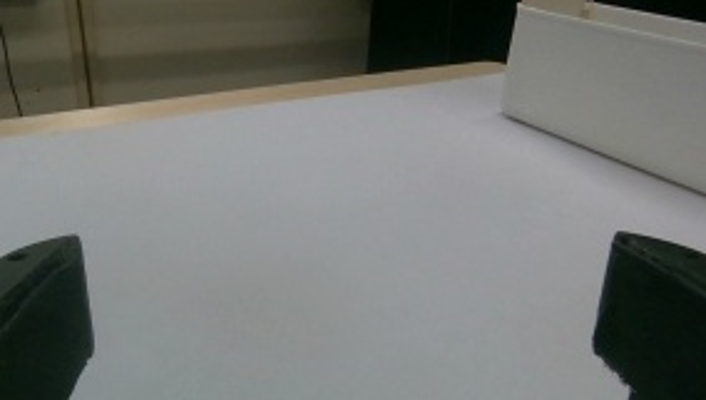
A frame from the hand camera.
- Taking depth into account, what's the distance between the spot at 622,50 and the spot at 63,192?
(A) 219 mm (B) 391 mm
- (B)
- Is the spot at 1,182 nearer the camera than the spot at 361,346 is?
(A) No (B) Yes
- (A)
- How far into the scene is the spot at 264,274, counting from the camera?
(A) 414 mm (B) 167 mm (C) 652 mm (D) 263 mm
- (D)
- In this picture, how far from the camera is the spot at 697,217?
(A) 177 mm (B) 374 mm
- (B)
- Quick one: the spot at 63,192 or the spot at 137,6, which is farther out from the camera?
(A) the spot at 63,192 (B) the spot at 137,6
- (B)
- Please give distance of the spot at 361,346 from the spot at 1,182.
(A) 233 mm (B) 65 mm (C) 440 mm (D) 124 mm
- (A)
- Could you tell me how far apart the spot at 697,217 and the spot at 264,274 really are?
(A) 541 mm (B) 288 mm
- (B)
